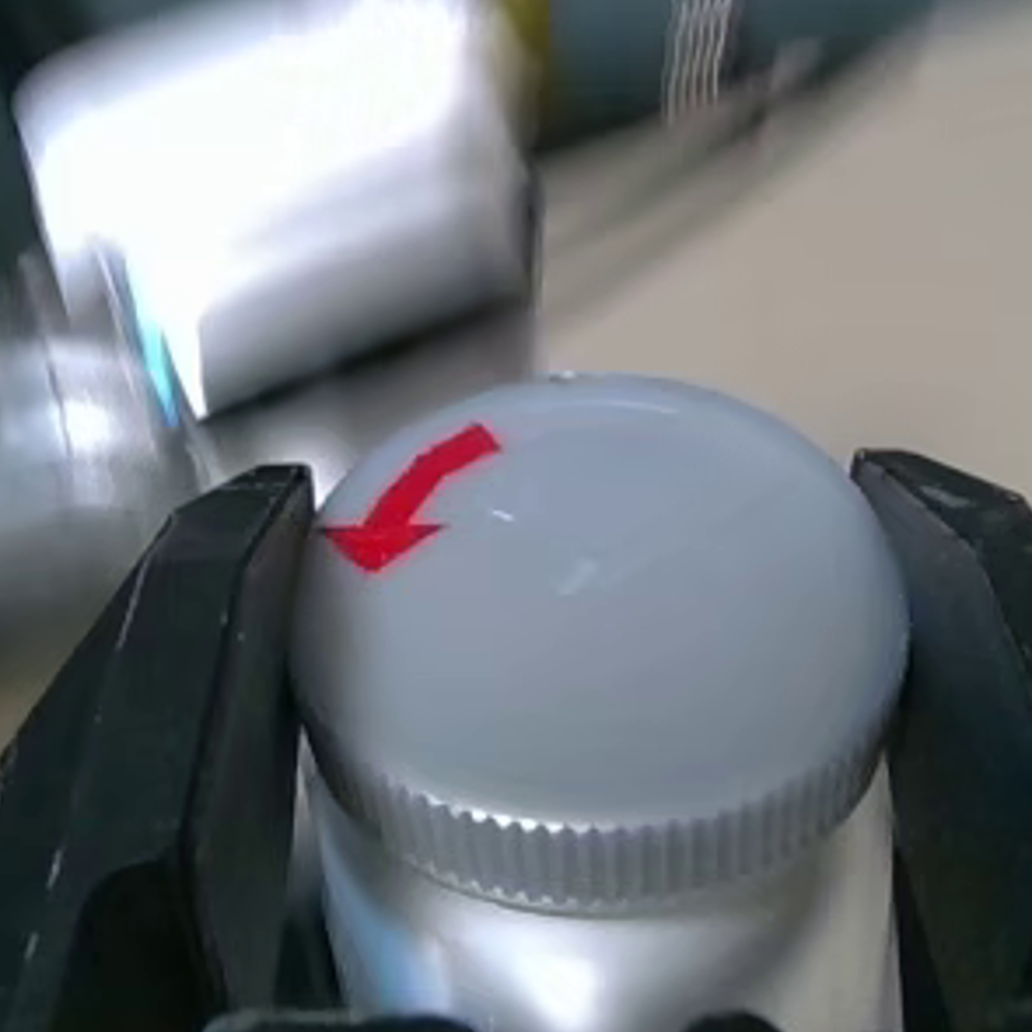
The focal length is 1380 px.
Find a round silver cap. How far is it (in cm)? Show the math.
Pixel: (599, 582)
Edges: (295, 643), (904, 643)
Size in the image = 904 − 295 = 609 px
True size ≈ 4.7 cm
Depth = focal length × true size / size in the image = 1380 × 4.7 / 609 = 10.7 cm
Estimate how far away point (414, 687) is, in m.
0.101
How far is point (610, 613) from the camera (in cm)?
10.5
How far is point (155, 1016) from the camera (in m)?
0.080
